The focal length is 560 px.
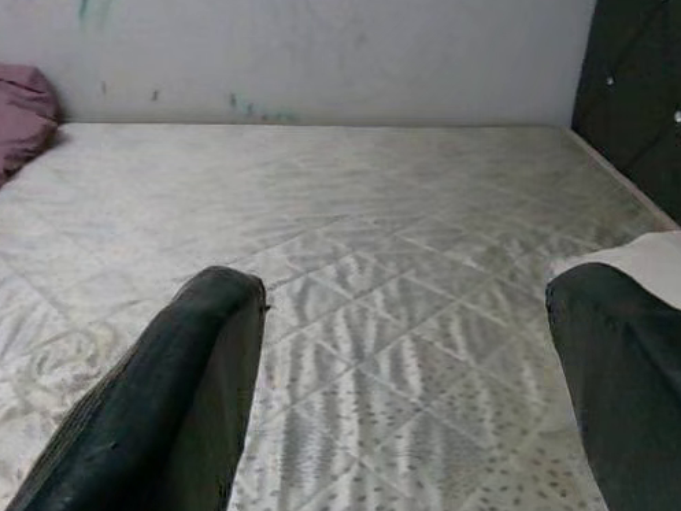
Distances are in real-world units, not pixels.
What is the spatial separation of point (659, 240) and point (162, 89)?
1.10 meters

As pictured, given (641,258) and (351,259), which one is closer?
(641,258)

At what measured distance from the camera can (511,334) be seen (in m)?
0.68

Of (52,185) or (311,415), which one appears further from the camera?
(52,185)

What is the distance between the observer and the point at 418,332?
0.68m

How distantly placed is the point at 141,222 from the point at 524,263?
604 mm

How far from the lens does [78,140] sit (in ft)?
4.01

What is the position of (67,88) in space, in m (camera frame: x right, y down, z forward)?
(-0.625, -0.385, 1.311)

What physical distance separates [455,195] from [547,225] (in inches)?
6.82

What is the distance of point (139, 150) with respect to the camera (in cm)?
117.9

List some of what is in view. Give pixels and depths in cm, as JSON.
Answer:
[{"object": "wall", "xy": [274, 10], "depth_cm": 121.6}]

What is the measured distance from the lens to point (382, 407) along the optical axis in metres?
0.58

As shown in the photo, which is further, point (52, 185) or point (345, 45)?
point (345, 45)

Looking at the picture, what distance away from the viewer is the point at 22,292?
29.88 inches

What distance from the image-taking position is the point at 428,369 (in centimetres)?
62.9

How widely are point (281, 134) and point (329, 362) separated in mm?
739

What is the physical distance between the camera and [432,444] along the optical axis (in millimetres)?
541

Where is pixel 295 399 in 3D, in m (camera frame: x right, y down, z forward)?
(-0.047, 0.151, 0.592)
